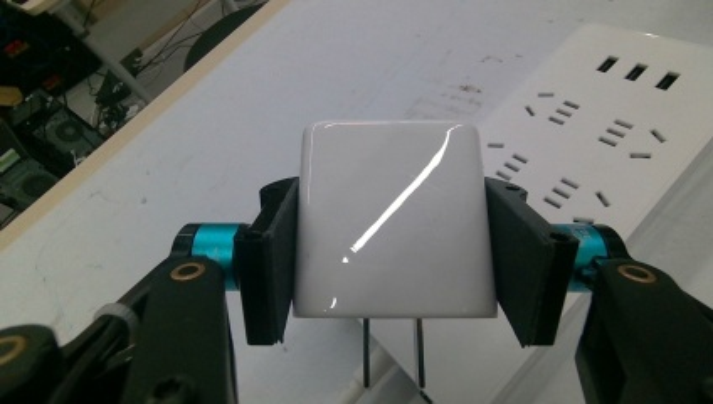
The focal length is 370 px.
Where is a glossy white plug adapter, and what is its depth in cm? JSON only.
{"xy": [394, 263], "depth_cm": 7.6}
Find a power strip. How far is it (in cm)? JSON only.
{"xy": [596, 137], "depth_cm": 17.1}
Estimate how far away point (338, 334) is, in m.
0.189
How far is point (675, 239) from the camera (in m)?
0.164
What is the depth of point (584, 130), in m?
0.175
